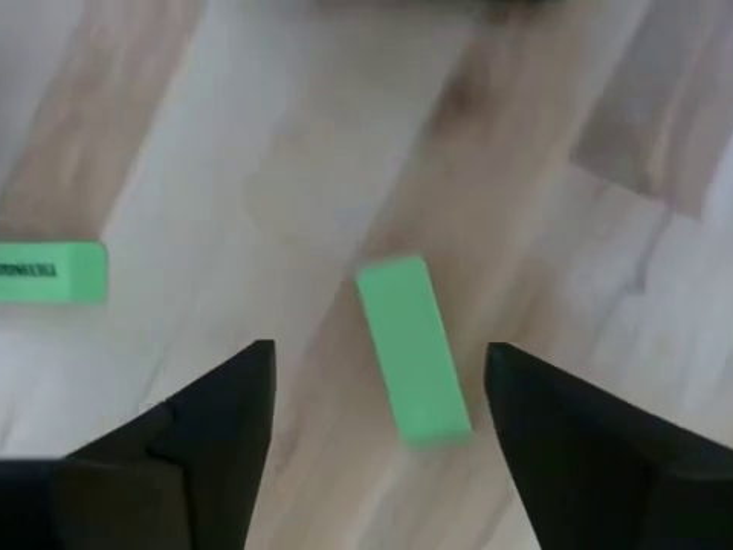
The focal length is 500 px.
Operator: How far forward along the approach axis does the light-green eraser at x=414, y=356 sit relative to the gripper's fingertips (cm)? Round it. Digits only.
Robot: 3
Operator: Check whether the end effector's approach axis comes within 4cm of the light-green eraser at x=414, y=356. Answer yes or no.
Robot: yes
